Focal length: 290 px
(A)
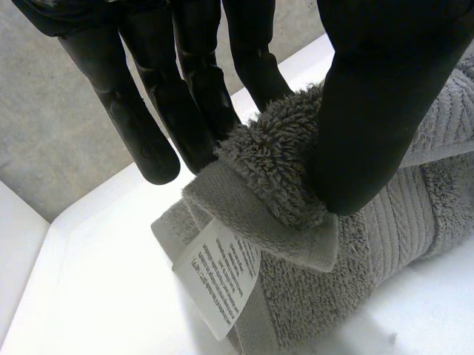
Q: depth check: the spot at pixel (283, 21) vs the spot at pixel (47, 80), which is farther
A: The spot at pixel (283, 21)
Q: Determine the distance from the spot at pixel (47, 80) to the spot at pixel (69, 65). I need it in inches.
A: 1.9 in
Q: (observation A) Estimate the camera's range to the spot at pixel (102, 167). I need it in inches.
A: 24.7 in
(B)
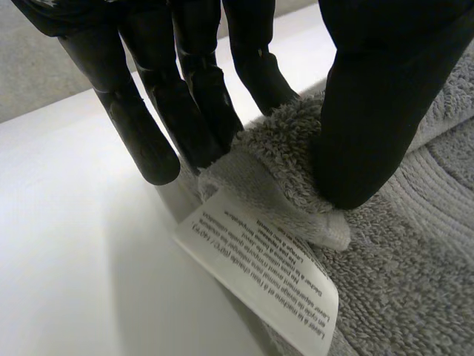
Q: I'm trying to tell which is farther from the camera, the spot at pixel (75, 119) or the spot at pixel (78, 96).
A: The spot at pixel (78, 96)
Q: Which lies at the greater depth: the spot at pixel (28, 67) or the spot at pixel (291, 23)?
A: The spot at pixel (291, 23)
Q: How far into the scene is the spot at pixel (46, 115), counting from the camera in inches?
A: 18.2 in
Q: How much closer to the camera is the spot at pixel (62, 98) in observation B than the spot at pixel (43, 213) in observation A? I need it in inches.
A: 3.2 in
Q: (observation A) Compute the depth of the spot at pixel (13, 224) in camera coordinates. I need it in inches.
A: 19.7 in
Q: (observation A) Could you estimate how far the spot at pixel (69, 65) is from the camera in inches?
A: 21.6 in
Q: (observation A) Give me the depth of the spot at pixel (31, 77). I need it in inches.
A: 20.9 in
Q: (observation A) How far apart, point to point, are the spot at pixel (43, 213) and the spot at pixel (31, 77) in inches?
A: 10.7 in
